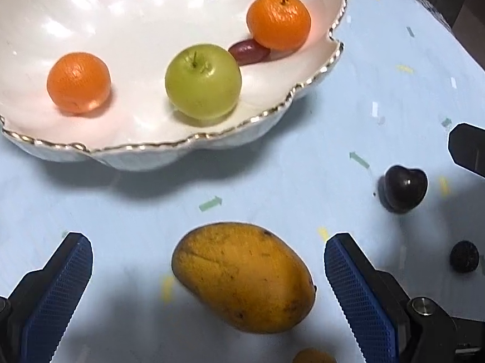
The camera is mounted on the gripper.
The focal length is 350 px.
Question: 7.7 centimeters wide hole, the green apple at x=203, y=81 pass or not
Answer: yes

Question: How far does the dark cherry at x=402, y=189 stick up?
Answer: 2 centimeters

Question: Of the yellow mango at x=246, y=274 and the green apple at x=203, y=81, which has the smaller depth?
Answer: the yellow mango

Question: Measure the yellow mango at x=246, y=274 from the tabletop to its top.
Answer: 3 centimeters

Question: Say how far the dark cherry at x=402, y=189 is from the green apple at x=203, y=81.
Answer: 13 centimeters

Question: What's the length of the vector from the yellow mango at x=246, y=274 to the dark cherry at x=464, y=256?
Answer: 14 centimeters

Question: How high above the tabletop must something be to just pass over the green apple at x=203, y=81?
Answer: 5 centimeters

